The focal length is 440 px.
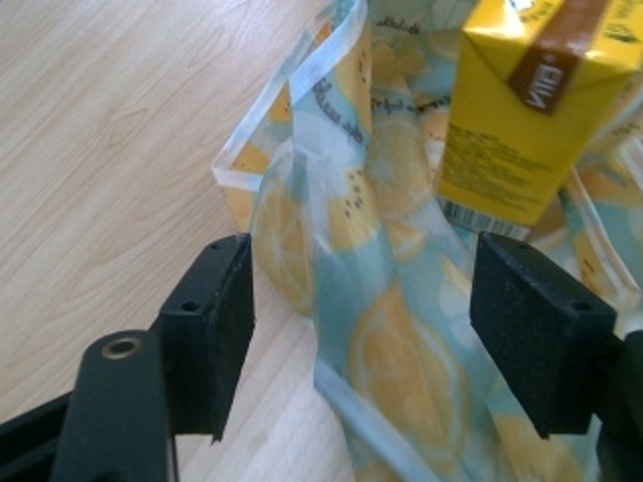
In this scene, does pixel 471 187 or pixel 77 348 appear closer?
pixel 471 187

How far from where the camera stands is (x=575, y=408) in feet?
0.239

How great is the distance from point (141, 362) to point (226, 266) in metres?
0.028

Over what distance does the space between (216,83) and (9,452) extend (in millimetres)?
236

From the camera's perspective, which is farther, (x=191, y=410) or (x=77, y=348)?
(x=77, y=348)

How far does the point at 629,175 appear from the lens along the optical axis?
0.155m

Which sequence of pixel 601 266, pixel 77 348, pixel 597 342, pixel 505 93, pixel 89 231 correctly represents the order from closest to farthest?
pixel 597 342, pixel 505 93, pixel 601 266, pixel 77 348, pixel 89 231

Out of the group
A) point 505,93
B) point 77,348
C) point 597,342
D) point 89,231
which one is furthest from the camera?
point 89,231

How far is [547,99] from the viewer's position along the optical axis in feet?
0.367

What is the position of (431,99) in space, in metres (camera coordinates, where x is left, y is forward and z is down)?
(-0.056, 0.223, -0.072)

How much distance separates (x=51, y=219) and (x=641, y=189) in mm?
279

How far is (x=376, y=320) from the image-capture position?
0.127 metres

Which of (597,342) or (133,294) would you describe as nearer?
(597,342)

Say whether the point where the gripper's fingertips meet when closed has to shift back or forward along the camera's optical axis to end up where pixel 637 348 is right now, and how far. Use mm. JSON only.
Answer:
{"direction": "back", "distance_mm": 49}

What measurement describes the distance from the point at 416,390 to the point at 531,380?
0.051 meters

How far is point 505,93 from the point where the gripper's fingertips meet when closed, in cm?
6.2

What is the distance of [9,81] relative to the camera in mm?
294

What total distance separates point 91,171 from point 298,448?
0.191 m

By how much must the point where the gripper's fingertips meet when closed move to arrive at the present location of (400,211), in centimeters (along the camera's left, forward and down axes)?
(-2.3, 6.3, -1.9)

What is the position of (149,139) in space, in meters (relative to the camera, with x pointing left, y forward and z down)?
(0.100, 0.252, -0.059)

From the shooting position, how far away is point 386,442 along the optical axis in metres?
0.126

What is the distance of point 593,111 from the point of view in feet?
0.357

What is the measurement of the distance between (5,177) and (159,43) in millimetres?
127

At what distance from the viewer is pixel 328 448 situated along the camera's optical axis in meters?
0.174

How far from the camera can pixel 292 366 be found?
189 mm

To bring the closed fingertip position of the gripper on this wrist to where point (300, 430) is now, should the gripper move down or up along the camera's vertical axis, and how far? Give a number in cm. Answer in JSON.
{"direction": "down", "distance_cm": 7.1}

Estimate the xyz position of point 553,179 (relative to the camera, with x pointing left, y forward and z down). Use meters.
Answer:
(-0.073, 0.137, -0.019)
